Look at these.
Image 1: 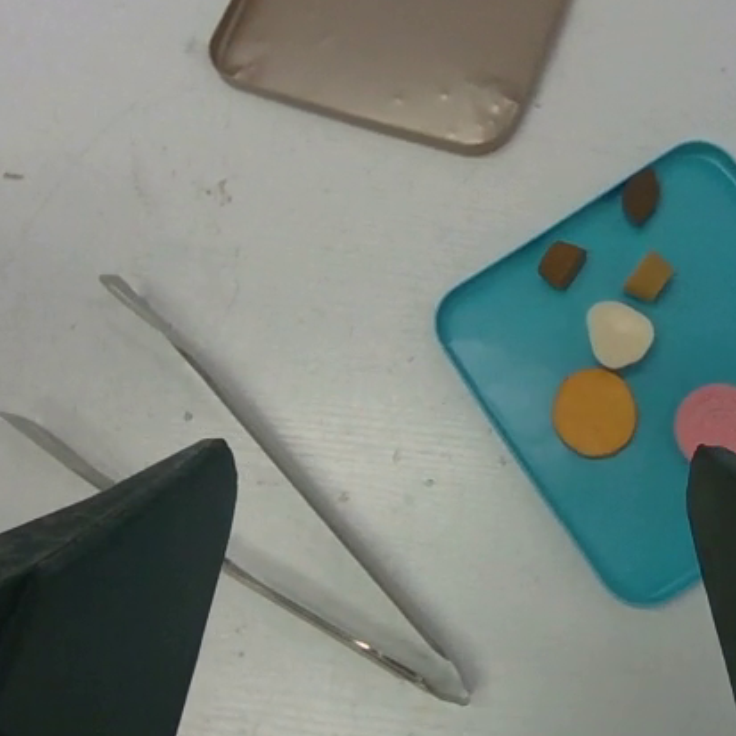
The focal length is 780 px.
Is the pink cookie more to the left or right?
Right.
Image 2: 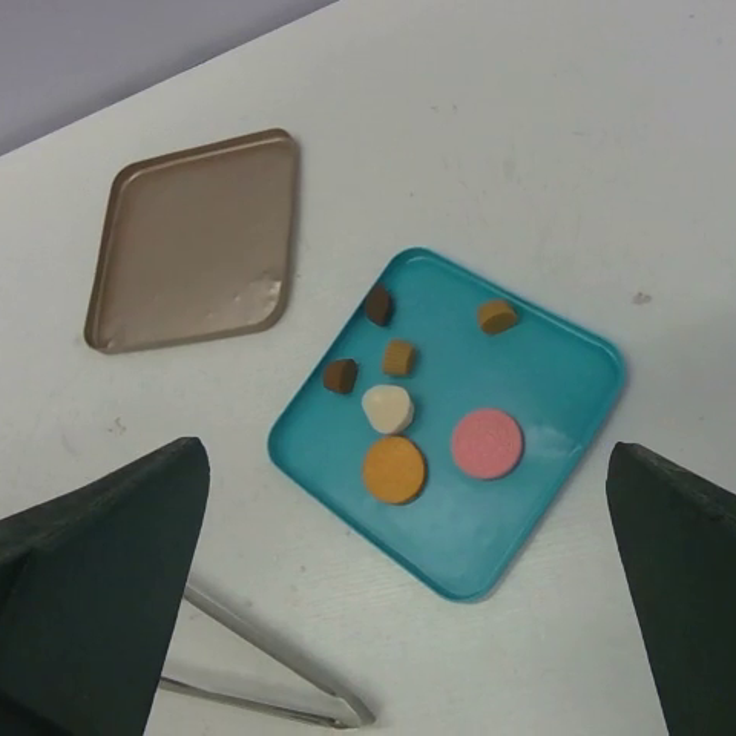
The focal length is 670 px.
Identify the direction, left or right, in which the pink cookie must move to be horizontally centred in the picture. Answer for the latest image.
Left.
